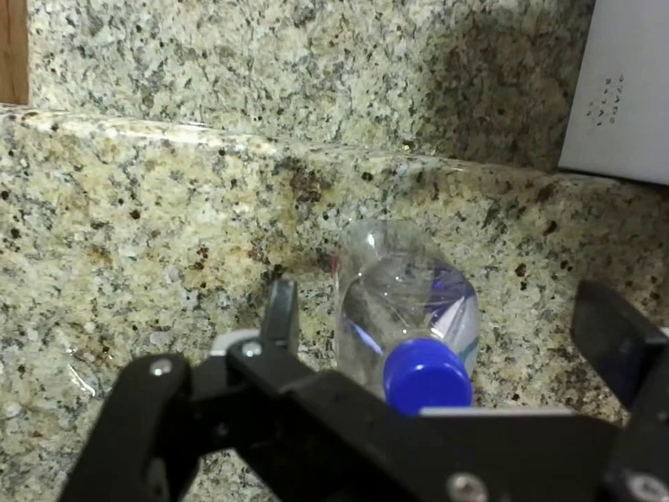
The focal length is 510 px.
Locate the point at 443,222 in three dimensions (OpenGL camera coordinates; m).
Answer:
(0.072, 0.019, -0.338)

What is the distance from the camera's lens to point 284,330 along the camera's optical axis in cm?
12.8

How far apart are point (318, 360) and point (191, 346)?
0.087 metres

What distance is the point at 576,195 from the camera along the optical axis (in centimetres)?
33.7

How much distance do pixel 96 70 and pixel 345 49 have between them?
20.7cm

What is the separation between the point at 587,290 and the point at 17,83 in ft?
4.703

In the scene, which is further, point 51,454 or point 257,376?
point 51,454

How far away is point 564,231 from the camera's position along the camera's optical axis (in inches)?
13.46

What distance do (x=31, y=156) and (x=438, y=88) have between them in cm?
30.8

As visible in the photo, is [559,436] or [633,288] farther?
[633,288]

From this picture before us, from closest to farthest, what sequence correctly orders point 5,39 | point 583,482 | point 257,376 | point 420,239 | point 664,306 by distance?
point 583,482 → point 257,376 → point 420,239 → point 664,306 → point 5,39

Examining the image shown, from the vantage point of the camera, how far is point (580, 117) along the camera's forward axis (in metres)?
0.417

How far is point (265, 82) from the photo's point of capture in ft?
1.409

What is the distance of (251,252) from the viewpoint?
0.339 metres

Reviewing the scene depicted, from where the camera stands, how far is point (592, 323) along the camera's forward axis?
14.9 centimetres

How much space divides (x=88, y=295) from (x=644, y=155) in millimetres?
374

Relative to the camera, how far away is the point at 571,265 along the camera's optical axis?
34.7 cm

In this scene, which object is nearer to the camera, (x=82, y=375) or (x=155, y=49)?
(x=82, y=375)

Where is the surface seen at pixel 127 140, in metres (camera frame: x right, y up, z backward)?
(-0.131, 0.070, -0.325)

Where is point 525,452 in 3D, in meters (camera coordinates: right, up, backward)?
(0.033, -0.035, -0.087)

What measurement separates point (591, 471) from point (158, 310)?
1.015 ft

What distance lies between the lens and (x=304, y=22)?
1.392 ft

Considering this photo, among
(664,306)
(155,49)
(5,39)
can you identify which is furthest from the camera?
(5,39)
